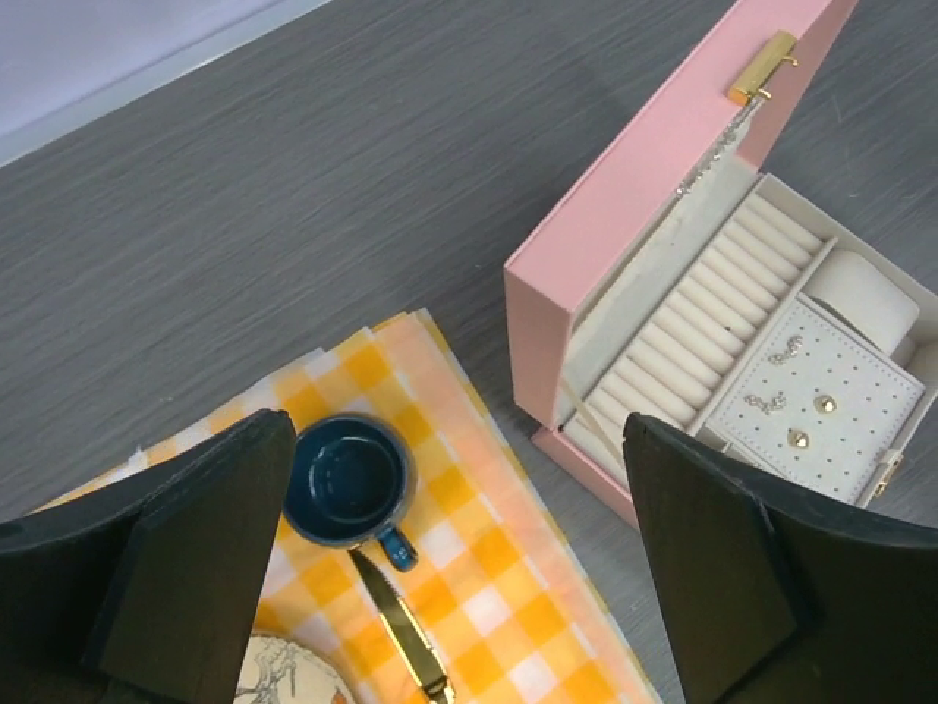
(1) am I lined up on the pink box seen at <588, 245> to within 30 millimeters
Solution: No.
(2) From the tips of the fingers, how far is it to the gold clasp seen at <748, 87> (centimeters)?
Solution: I estimate 15.1 centimeters.
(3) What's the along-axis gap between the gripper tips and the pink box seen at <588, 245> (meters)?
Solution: Around 0.061 meters forward.
